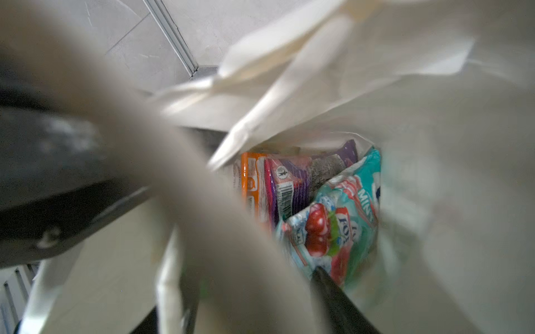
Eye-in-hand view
If only the teal packet at (333, 225) can be moved, which way, left or right, should it go in the camera image to line up with the gripper?
=> left
To start with the rightmost of the two items in the image, which should the arm pick up, the teal packet at (333, 225) or the orange packet at (248, 185)?
=> the teal packet
